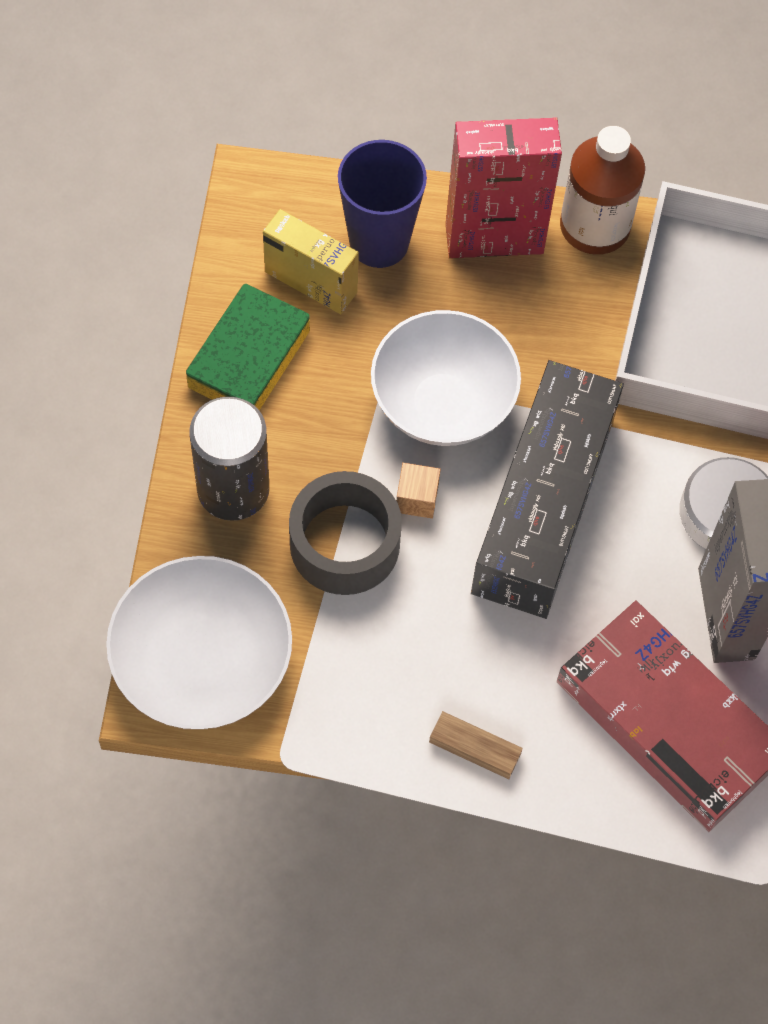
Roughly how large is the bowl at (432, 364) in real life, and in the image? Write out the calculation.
Physical size ≈ 13.0 cm
Edge pixels: (395, 327), (495, 427)
Apparent size = √((495 - 395)² + (427 - 327)²) = 141 px
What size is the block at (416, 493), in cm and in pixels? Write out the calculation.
Physical size ≈ 4.6 cm
Edge pixels: (413, 515), (421, 466)
Apparent size = √((421 - 413)² + (515 - 466)²) = 50 px
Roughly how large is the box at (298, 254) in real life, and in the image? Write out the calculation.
Physical size ≈ 10.3 cm
Edge pixels: (263, 235), (357, 287)
Apparent size = √((357 - 263)² + (287 - 235)²) = 107 px
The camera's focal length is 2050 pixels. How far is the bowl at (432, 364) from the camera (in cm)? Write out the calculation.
Distance from the camera = focal length · physical size / apparent size = 2050 · 13.0 / 141 = 189.0 cm
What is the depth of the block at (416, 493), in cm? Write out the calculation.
Distance from the camera = focal length · physical size / apparent size = 2050 · 4.6 / 50 = 188.6 cm
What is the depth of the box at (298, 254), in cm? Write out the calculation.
Distance from the camera = focal length · physical size / apparent size = 2050 · 10.3 / 107 = 197.3 cm
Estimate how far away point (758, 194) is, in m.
2.90
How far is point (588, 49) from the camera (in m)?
3.00
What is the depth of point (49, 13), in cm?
300.3
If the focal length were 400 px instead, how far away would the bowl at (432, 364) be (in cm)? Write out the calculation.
Distance from the camera = focal length · physical size / apparent size = 400 · 13.0 / 141 = 36.9 cm
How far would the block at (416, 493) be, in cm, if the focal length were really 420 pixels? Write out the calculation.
Distance from the camera = focal length · physical size / apparent size = 420 · 4.6 / 50 = 38.6 cm
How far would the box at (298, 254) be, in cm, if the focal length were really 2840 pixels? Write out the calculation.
Distance from the camera = focal length · physical size / apparent size = 2840 · 10.3 / 107 = 273.4 cm
